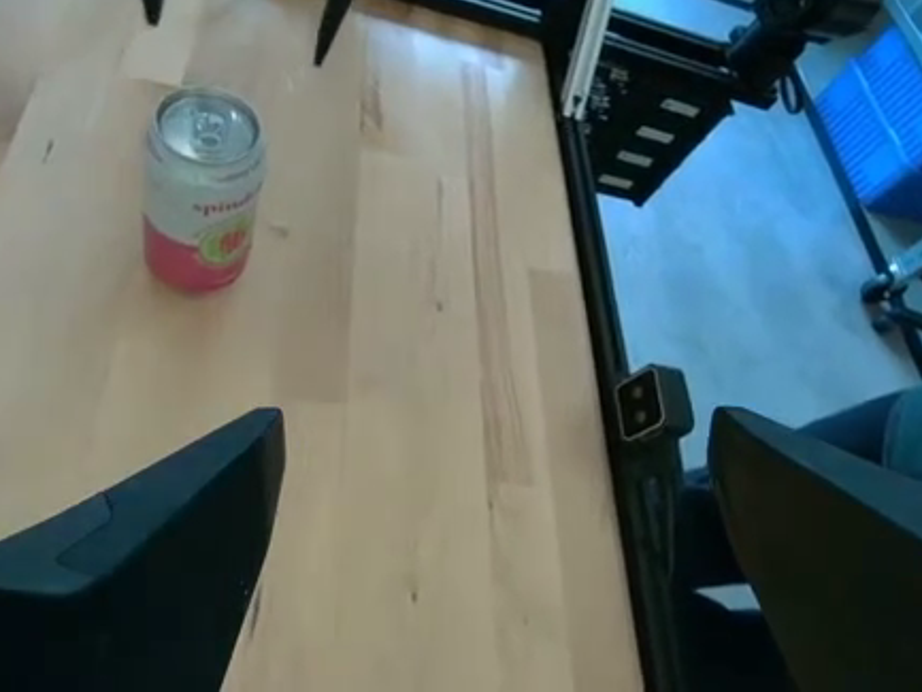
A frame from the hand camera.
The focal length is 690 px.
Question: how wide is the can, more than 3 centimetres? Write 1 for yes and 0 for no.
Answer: 1

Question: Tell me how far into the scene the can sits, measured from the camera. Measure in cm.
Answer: about 34.8 centimetres

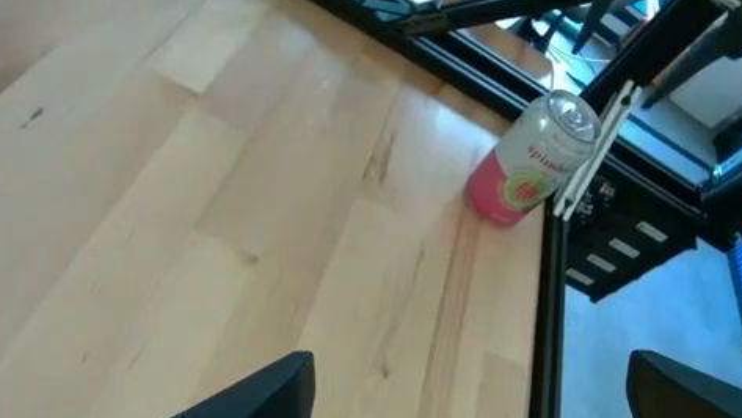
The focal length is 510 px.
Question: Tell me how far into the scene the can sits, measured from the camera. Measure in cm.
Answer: about 41.4 centimetres

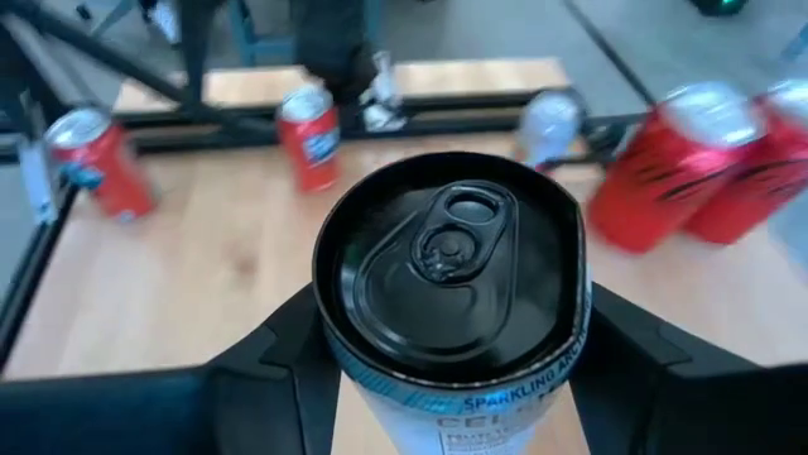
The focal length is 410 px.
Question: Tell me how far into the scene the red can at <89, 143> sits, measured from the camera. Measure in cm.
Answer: about 40.4 centimetres

